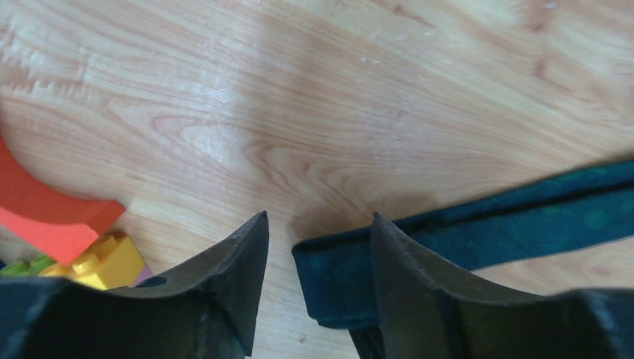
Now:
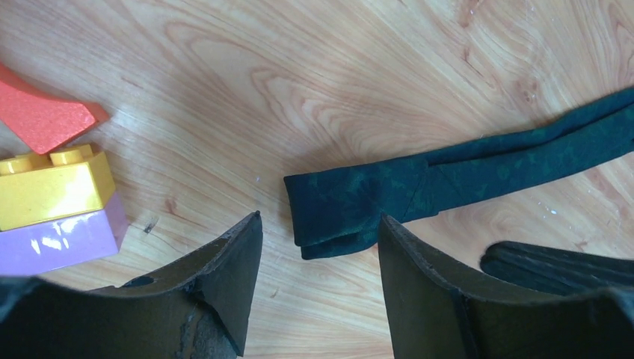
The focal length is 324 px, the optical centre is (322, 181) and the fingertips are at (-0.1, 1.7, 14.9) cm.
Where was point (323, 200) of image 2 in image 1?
[327, 280]
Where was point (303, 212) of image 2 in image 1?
[307, 289]
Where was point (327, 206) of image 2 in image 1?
[331, 286]
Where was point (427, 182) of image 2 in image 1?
[471, 241]
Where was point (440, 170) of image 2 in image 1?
[492, 224]
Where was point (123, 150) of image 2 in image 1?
[144, 233]
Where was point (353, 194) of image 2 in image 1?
[356, 274]
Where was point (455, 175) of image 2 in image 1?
[515, 229]
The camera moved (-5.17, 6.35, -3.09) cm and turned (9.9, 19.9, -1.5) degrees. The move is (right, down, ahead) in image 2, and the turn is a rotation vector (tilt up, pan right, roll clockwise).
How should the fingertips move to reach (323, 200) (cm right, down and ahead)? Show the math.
In image 1: (327, 280)
Lens distortion: small
With the camera's turn undone = (327, 280) rotated by (-9.9, -19.9, 1.5) degrees = (202, 353)
Parallax in y = 353 - 200 = 153 px
Pixels from centre = 353 - 181 = 172 px
Depth = (focal length * move down - pixels from centre * move ahead) / parallax = (324 * 6.35 - 172 * (-3.09)) / 153 = (2057.4 - (-531.48)) / 153 = 2588.88 / 153 = 16.9 cm
Right of the camera = (x - centre x) * depth / focal length = (323 - 322) * 16.9 / 324 = 0.1 cm
Down from the camera = (y - centre y) * depth / focal length = (200 - 181) * 16.9 / 324 = 1.0 cm
Offset = (right, down, depth) - fingertips = (0.1, 1.0, 16.9) - (-0.1, 1.7, 14.9) = (0.2, -0.7, 2.0) cm
Between the fingers? no
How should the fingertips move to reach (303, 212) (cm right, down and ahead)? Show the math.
In image 1: (307, 289)
Lens distortion: small
With the camera's turn undone = (307, 289) rotated by (-9.9, -19.9, 1.5) degrees = (176, 367)
Parallax in y = 367 - 212 = 155 px
Pixels from centre = 367 - 181 = 186 px
Depth = (focal length * move down - pixels from centre * move ahead) / parallax = (324 * 6.35 - 186 * (-3.09)) / 155 = (2057.4 - (-574.74)) / 155 = 2632.14 / 155 = 17.0 cm
Right of the camera = (x - centre x) * depth / focal length = (303 - 322) * 17.0 / 324 = -1.0 cm
Down from the camera = (y - centre y) * depth / focal length = (212 - 181) * 17.0 / 324 = 1.6 cm
Offset = (right, down, depth) - fingertips = (-1.0, 1.6, 17.0) - (-0.1, 1.7, 14.9) = (-0.9, -0.1, 2.1) cm
Between the fingers? maybe
